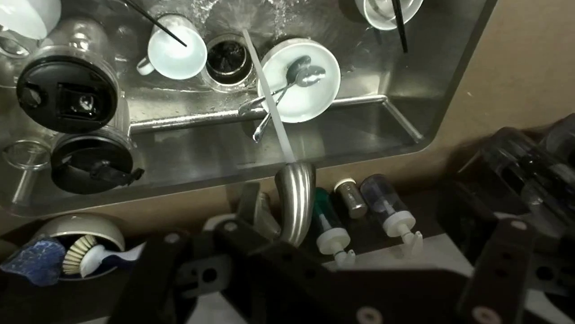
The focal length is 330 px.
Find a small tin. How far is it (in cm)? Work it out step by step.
Position in the image: (352, 200)
Edge pixels: (340, 180), (362, 216)
Size in pixels = √((362 − 340)² + (216 − 180)²) = 42 px
Actual size ≈ 8.2 cm
Distance from the camera = focal length × actual size / size in pixels = 330 × 8.2 / 42 = 64.4 cm
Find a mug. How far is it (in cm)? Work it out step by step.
Position in the image: (175, 65)
Edge pixels: (167, 78), (188, 20)
Size in pixels = √((188 − 167)² + (78 − 20)²) = 62 px
Actual size ≈ 10.1 cm
Distance from the camera = focal length × actual size / size in pixels = 330 × 10.1 / 62 = 53.8 cm
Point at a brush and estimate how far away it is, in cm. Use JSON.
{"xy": [95, 258], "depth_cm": 50.6}
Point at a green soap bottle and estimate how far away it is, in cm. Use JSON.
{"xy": [325, 211], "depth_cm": 61.8}
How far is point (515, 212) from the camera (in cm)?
67.0
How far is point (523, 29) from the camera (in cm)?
49.5
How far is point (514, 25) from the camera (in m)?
0.49
